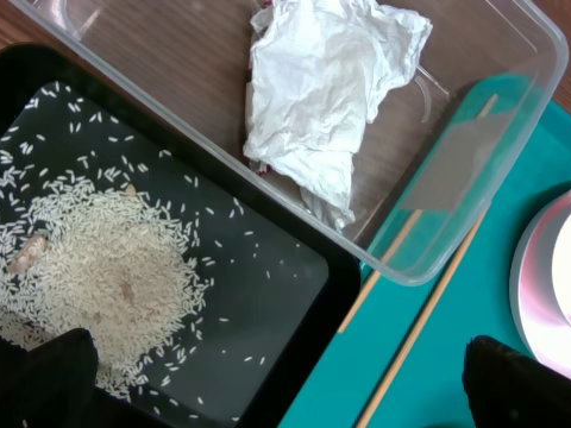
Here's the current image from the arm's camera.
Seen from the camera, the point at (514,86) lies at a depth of 24.3cm.
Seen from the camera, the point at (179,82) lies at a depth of 28.2cm.
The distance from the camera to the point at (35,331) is 25.8cm.
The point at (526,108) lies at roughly 22.3cm from the camera.
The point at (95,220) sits 26.5cm from the camera.
